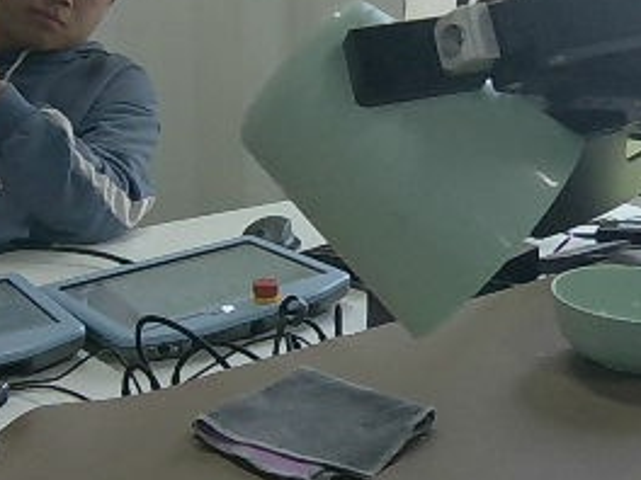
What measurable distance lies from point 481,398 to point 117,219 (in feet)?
2.701

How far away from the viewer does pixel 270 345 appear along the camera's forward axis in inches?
46.85

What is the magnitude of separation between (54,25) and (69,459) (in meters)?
0.950

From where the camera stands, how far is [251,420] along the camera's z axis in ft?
2.554

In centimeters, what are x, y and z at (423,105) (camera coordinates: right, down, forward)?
(2.9, -3.7, 31.1)

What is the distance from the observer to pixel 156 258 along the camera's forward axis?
58.26 inches

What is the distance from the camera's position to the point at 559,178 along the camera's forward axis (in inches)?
12.45

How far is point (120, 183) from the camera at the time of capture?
1.589 m

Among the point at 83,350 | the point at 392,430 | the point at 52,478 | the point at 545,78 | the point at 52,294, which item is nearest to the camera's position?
the point at 545,78

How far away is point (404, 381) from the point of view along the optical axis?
0.862 metres

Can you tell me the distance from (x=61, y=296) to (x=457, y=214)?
0.999 m

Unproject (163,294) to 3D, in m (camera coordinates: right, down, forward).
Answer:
(-0.173, 0.060, 1.269)

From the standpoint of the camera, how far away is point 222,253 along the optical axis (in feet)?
4.595

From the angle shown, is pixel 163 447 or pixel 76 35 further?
pixel 76 35

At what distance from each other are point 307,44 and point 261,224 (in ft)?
3.991

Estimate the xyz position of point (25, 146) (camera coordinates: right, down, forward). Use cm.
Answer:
(-37.4, -11.9, 146.6)

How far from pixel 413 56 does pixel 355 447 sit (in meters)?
0.479

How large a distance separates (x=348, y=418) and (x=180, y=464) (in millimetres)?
119

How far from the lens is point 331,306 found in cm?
128.2

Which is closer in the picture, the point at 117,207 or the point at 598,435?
the point at 598,435

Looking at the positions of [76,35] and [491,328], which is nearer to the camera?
[491,328]

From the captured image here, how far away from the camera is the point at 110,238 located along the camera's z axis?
5.082 feet

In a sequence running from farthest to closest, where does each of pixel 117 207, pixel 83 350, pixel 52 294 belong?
pixel 117 207 > pixel 52 294 > pixel 83 350
